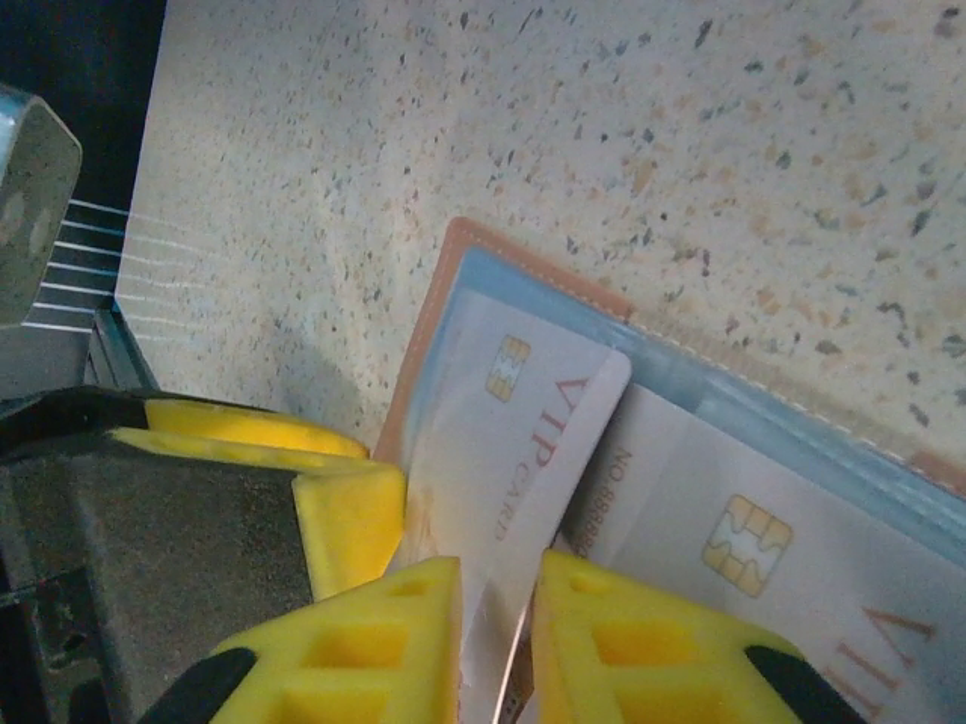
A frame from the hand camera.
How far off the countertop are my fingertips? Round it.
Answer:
The tips are 2 centimetres up.
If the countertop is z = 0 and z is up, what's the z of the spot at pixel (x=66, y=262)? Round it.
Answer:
Its height is 3 centimetres.
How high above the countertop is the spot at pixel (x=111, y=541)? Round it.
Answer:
It's 7 centimetres up.
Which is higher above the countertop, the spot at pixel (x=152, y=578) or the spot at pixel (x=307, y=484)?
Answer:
It's the spot at pixel (x=152, y=578).
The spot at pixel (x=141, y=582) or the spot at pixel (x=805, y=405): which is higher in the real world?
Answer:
It's the spot at pixel (x=141, y=582).
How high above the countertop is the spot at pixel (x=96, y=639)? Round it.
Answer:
It's 7 centimetres up.
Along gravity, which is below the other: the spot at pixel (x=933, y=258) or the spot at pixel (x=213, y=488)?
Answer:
It's the spot at pixel (x=933, y=258).
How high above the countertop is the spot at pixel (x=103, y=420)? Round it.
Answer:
It's 6 centimetres up.
